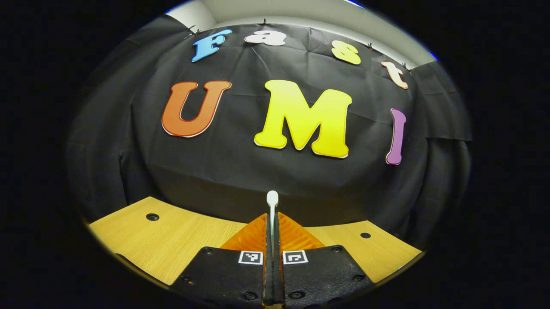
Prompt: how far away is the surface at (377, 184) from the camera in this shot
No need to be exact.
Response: Maybe 18in.

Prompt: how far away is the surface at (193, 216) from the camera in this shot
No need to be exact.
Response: Maybe 15in.

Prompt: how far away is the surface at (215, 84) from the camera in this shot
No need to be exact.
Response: Maybe 18in.

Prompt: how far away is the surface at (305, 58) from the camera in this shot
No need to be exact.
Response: Maybe 18in.

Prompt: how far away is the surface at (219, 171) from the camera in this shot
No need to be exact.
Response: Maybe 16in.

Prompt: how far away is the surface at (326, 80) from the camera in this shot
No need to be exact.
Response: Maybe 18in.

